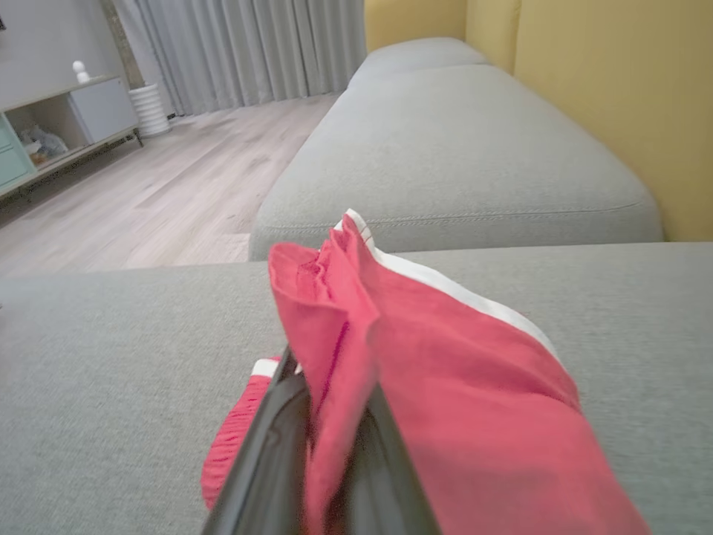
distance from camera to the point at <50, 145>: 2.09 m.
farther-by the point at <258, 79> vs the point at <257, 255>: 2.78 m.
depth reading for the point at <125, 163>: 2.34 m.
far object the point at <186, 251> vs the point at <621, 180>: The point at <186, 251>.
